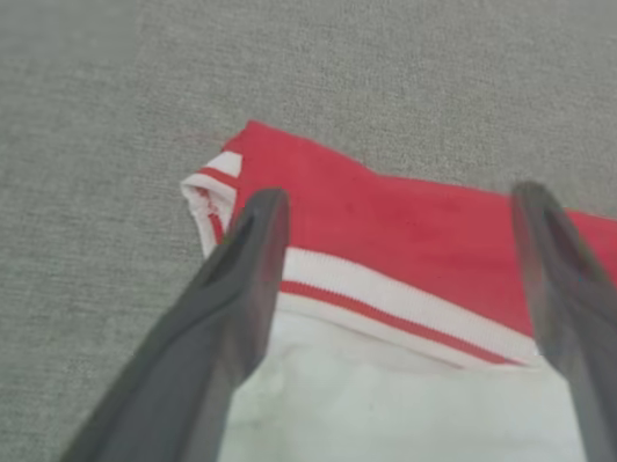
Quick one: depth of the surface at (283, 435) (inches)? 6.4 in
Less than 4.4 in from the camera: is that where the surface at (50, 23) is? No
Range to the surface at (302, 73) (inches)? 9.6 in
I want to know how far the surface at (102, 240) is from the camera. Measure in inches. 7.6 in
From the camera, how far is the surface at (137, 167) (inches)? 8.2 in
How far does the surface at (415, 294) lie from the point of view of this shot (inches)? 7.1 in
